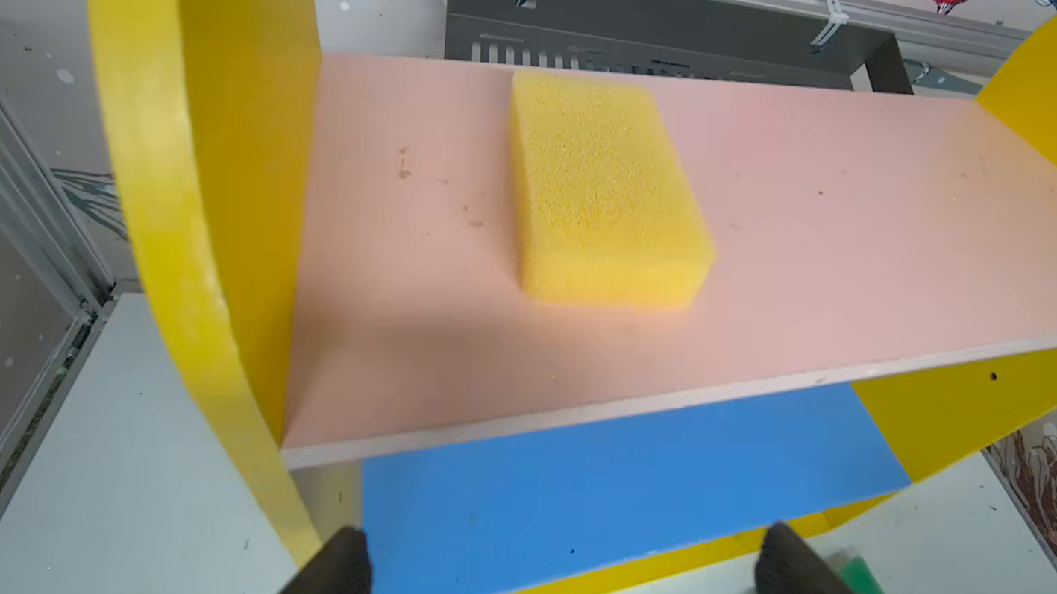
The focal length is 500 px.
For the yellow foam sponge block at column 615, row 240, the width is seven centimetres.
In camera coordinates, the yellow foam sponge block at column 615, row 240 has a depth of eighteen centimetres.
